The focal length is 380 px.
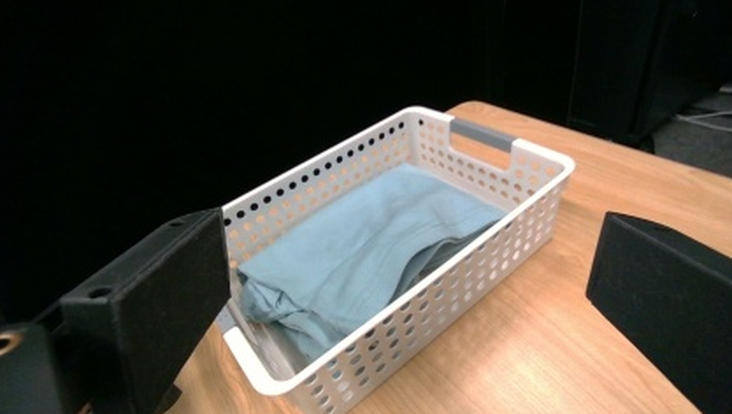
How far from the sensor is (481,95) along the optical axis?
1.479 m

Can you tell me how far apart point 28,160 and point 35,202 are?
97 millimetres

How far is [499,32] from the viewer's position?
1.345 meters

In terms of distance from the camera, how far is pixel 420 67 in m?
1.272

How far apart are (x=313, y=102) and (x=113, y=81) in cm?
48.6

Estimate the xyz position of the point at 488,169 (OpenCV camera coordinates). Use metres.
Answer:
(0.127, -0.039, 0.393)

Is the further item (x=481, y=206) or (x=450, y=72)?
(x=450, y=72)

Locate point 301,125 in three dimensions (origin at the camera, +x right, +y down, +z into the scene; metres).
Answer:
(-0.188, -0.237, 1.110)

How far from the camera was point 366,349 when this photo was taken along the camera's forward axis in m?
0.247

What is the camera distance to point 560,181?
0.988ft

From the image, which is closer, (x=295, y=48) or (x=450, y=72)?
(x=295, y=48)

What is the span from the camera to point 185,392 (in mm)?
313

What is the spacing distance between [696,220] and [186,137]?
38.65 inches

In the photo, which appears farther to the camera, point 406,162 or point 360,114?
point 360,114

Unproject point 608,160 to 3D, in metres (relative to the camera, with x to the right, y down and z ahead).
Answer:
(0.279, -0.053, 0.434)

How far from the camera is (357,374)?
0.841 ft

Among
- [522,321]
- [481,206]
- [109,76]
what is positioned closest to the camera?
[522,321]

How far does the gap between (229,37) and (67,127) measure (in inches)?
15.73

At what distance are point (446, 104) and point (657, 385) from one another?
1274mm

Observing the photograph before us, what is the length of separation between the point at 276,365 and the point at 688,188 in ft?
1.405

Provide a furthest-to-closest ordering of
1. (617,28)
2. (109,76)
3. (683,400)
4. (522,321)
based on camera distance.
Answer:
1. (617,28)
2. (109,76)
3. (522,321)
4. (683,400)

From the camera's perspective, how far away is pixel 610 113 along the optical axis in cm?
137.7

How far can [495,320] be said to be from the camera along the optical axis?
1.009 feet
